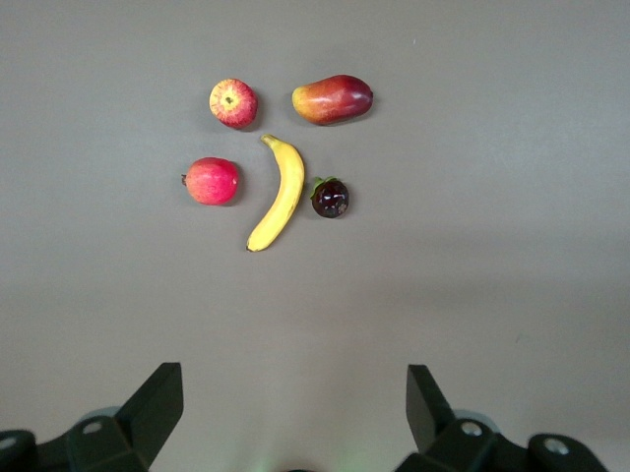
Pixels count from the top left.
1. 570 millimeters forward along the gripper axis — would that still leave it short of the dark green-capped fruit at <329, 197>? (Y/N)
N
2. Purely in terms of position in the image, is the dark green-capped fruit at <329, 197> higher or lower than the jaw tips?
higher
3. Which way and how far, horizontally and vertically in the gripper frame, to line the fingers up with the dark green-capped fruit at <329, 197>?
right: 2.7 centimeters; up: 9.1 centimeters
